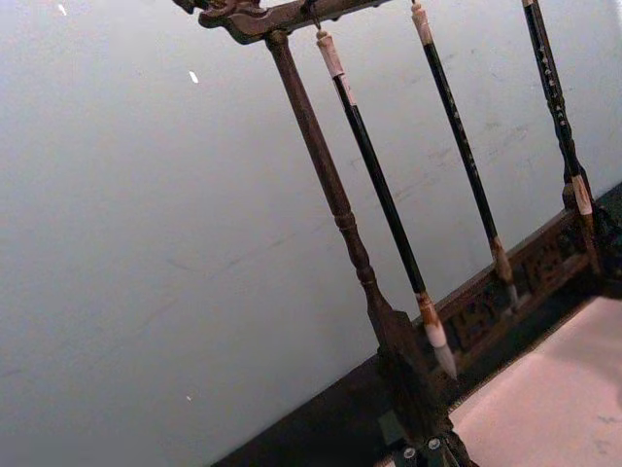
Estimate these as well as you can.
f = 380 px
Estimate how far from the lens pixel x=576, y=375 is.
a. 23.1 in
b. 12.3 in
b
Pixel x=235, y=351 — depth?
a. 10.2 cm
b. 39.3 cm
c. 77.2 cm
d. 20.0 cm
b
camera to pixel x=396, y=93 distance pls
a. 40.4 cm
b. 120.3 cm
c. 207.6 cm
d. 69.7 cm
a
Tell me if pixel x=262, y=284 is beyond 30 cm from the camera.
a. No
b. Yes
b
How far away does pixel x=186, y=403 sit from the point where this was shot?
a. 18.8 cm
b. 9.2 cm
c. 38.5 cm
c
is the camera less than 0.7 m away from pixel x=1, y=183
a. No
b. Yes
b
